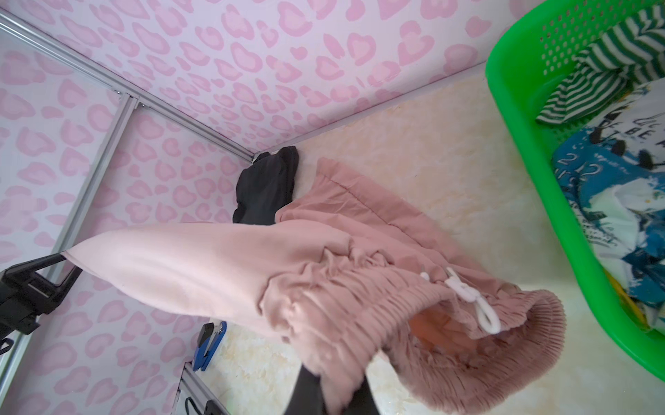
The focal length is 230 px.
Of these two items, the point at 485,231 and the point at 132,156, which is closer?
the point at 485,231

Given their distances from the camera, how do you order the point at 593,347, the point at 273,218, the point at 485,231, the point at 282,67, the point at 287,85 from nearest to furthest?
1. the point at 593,347
2. the point at 485,231
3. the point at 282,67
4. the point at 287,85
5. the point at 273,218

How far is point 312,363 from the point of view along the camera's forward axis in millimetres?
71

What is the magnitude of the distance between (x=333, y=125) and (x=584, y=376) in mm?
613

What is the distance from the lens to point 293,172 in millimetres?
668

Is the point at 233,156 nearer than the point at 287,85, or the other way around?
the point at 287,85

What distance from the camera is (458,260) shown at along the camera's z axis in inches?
12.74

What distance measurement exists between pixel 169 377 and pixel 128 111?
78.1 centimetres

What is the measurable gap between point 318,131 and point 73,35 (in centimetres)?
62.3

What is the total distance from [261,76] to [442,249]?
0.536 m

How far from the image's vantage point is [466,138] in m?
0.388

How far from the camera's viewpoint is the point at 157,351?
2.394 ft

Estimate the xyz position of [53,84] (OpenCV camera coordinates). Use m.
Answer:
(-0.699, -0.290, 0.587)

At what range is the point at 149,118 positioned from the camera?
740 mm

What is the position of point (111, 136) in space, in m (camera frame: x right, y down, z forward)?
(-0.611, -0.184, 0.649)

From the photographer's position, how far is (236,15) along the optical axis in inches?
17.16

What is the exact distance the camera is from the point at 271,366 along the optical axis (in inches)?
20.72
